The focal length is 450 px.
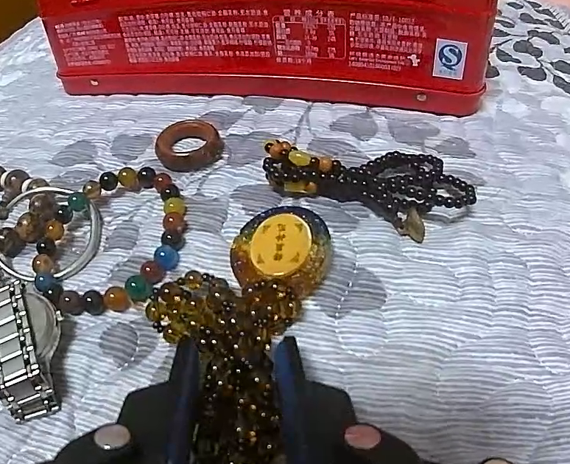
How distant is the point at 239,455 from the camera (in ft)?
0.323

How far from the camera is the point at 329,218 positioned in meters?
0.165

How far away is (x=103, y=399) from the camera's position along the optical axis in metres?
0.120

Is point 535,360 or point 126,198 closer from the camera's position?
point 535,360

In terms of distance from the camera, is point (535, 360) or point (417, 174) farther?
point (417, 174)

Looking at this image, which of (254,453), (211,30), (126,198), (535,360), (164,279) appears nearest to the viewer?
(254,453)

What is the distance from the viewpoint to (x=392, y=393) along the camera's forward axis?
118 mm

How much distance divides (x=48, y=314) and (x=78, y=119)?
0.138m

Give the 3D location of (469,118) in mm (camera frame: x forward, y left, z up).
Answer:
(209, -93, 56)

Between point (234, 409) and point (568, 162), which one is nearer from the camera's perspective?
point (234, 409)

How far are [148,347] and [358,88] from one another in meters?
0.153

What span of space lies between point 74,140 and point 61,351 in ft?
0.410

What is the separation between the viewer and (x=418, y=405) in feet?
0.379

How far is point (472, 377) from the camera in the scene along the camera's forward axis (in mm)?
120

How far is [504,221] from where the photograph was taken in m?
0.161

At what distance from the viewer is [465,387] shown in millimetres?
118

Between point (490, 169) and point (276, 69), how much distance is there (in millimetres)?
111

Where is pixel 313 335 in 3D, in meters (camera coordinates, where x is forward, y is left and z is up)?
(0.134, -0.009, -0.031)

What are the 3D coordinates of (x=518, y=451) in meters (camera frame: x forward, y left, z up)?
(0.103, -0.066, -0.059)

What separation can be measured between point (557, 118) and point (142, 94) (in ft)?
0.756

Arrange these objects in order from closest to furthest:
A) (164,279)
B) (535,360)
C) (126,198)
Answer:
(535,360) → (164,279) → (126,198)

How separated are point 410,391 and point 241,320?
52 millimetres

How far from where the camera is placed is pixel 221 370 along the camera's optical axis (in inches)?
4.39
